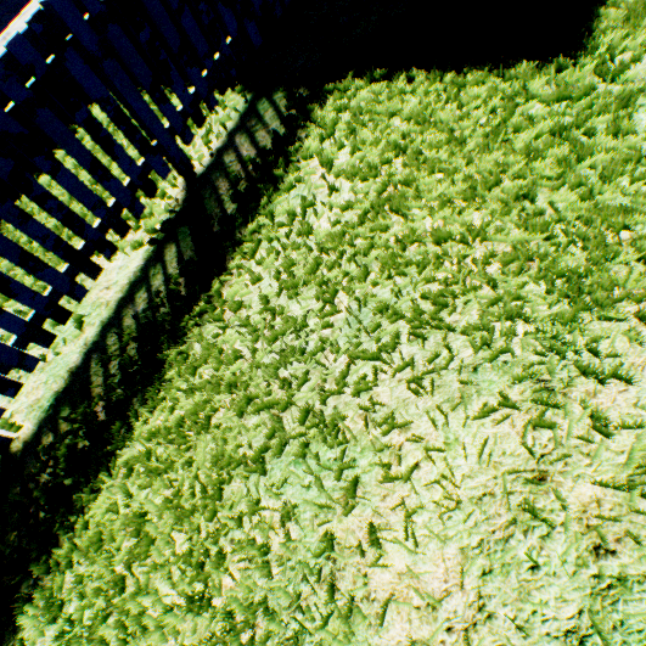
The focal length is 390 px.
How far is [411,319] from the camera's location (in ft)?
6.91

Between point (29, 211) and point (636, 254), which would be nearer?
point (636, 254)

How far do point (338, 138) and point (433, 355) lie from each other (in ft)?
6.10

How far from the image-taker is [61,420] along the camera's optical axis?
2.67m

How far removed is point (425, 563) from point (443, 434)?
0.55 meters

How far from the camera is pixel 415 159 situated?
8.67ft

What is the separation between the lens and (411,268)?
2.26 meters

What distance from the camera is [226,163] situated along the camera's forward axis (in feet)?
11.2

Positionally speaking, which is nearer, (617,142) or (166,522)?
(166,522)

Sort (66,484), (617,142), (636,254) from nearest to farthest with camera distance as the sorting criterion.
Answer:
1. (636,254)
2. (617,142)
3. (66,484)

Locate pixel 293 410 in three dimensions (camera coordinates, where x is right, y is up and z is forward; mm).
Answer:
(-166, -487, 2115)

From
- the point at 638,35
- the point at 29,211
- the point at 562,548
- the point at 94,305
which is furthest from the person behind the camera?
the point at 29,211

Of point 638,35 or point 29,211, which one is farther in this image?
point 29,211

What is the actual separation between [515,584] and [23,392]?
3.49m

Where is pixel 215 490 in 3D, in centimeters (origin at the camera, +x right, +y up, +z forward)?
(-56, -88, 196)

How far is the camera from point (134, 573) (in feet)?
6.42

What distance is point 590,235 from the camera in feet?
6.70

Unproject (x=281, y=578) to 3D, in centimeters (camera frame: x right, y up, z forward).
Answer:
(-20, -119, 174)

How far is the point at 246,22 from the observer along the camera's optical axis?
3.64 m

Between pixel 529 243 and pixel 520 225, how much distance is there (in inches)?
5.0

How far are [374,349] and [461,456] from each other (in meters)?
0.68

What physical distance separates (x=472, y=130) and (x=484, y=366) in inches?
62.0

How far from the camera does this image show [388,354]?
6.84 ft
